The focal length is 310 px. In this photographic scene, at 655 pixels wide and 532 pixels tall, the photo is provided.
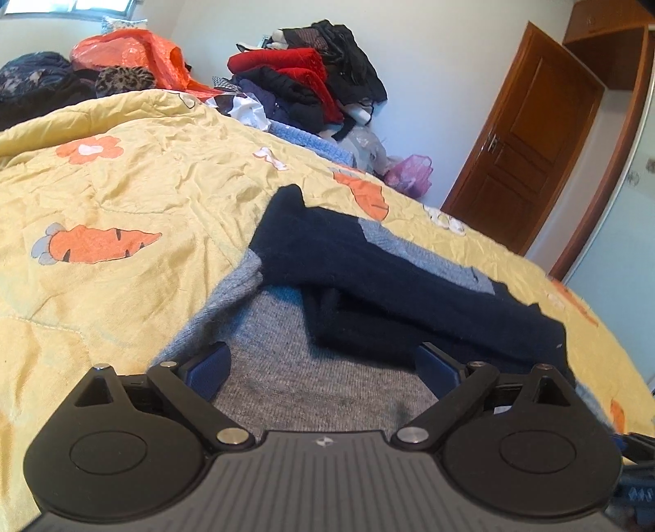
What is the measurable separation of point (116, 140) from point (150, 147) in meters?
0.057

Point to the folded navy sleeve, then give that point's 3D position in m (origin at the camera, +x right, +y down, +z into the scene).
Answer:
(368, 278), at (0.033, 0.005, 0.221)

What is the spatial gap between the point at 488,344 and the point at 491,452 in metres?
0.211

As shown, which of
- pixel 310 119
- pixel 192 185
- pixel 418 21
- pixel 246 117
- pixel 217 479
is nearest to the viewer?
pixel 217 479

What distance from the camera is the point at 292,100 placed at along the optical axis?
1.328 metres

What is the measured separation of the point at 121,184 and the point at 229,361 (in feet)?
0.698

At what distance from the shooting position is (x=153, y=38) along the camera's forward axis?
0.516 metres

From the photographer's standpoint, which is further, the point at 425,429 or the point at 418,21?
the point at 418,21

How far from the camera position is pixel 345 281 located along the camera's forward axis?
204mm

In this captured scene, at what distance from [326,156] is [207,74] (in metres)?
2.078

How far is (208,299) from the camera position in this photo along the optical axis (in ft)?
0.528

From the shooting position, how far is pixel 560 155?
5.915 ft

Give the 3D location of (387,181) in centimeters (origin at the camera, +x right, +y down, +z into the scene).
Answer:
(41.2, -58.5, 188.8)

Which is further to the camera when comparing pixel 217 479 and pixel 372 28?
pixel 372 28

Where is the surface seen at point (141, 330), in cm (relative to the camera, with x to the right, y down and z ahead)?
(-9.2, 2.9, 13.3)

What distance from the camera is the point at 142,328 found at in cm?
13.4

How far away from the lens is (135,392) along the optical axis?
0.078 metres

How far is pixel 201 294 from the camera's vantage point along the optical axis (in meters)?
0.173
